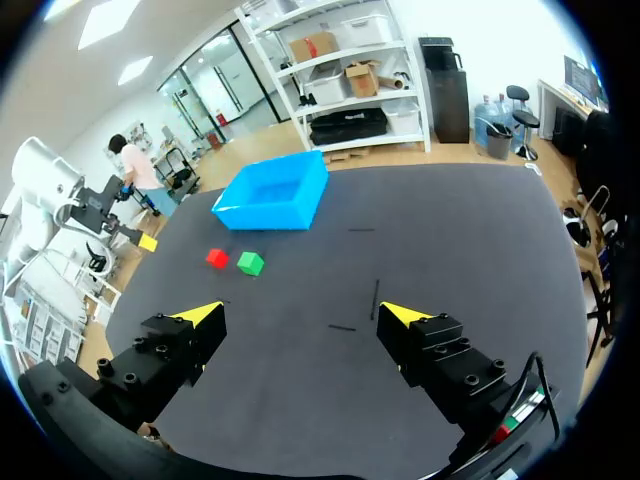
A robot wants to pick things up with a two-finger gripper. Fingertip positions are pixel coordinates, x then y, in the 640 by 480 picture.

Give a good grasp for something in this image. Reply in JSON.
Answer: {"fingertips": [[207, 274], [233, 248]]}

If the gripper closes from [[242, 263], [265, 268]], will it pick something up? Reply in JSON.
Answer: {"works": true}

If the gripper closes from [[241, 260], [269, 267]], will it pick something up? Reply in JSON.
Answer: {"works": true}

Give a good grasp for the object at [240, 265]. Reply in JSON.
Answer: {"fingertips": [[250, 277], [262, 257]]}

